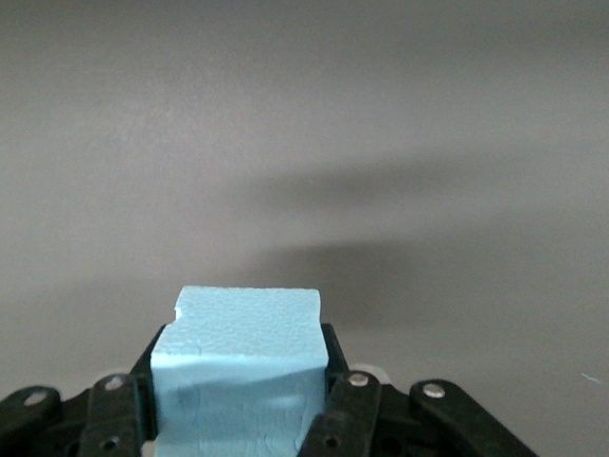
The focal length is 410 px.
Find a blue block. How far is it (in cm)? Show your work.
Location: (240, 358)
Edges: (153, 371), (324, 371)
Size in the image = 324 - 153 = 171 px
True size ≈ 5.1 cm
Depth = focal length * true size / size in the image = 410 * 5.1 / 171 = 12.2 cm
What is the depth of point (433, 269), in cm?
32.3
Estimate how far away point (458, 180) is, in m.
0.312
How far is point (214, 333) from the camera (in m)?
0.132
